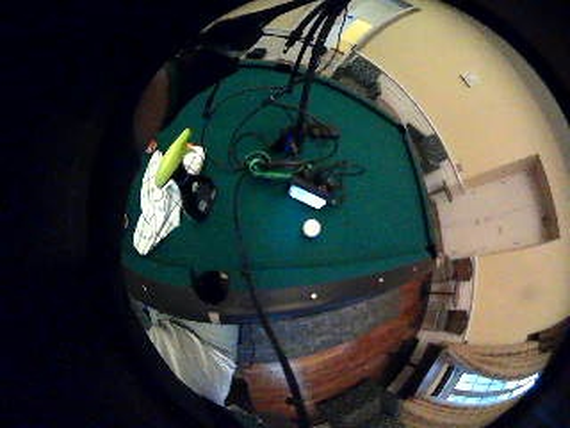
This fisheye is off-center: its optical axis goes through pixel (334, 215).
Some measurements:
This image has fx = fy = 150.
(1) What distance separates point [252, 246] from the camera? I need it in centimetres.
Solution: ~35.5 centimetres
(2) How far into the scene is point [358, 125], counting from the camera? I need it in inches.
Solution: ~29.0 inches
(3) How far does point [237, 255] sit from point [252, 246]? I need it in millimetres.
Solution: ~48 millimetres
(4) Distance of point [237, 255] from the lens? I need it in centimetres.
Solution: ~32.6 centimetres
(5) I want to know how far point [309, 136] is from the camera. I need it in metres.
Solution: ~0.537 metres
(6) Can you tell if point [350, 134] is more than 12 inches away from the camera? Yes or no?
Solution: yes
